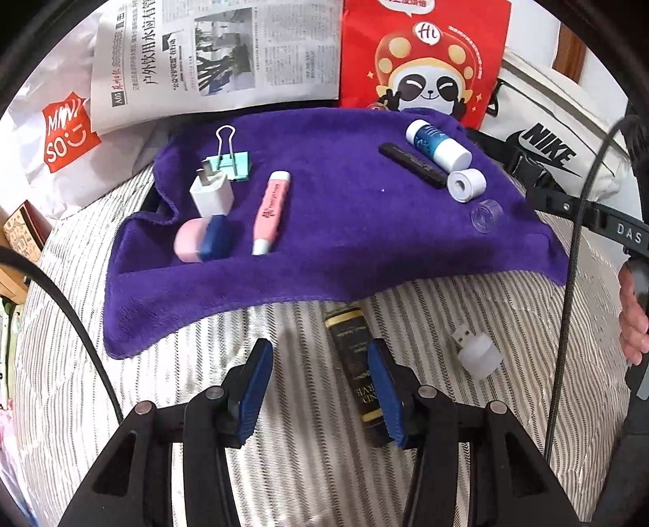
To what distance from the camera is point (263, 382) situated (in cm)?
9.6

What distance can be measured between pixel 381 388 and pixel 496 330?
0.363 ft

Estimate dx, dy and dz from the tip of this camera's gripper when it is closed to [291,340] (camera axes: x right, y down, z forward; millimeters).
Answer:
(-16, -2, 6)

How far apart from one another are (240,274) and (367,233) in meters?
0.10

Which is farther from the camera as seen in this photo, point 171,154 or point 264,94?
point 264,94

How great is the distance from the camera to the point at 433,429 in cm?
5.8

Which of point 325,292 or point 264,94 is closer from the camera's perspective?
point 325,292

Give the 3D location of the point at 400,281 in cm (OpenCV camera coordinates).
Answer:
(5.0, 0.0, 15.0)

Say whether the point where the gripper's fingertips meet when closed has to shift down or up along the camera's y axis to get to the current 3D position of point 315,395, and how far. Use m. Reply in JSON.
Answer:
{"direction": "down", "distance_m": 0.025}

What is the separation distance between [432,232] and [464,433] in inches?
5.96

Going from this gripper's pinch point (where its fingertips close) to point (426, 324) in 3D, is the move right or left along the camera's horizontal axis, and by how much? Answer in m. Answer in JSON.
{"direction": "right", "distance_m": 0.066}

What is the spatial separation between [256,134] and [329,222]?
0.15 m

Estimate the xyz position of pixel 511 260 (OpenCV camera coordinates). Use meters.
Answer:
(0.151, -0.017, 0.153)

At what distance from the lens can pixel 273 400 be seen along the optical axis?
0.12m

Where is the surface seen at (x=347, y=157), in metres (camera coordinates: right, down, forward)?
(0.027, -0.124, 0.224)

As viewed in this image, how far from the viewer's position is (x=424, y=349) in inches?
5.25

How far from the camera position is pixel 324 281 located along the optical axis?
5.19 inches

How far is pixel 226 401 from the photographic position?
73mm

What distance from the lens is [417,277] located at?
0.15 meters

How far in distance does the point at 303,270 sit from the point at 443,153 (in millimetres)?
200

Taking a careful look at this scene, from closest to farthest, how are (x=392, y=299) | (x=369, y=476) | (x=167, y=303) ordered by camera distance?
(x=369, y=476) → (x=167, y=303) → (x=392, y=299)

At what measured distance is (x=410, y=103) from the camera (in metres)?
0.23

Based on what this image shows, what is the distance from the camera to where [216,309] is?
0.14 meters

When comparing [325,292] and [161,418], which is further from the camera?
[325,292]

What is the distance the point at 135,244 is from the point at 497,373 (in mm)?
251

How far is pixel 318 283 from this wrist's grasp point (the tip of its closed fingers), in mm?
34

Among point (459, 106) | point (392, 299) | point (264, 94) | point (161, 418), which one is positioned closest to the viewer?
point (161, 418)
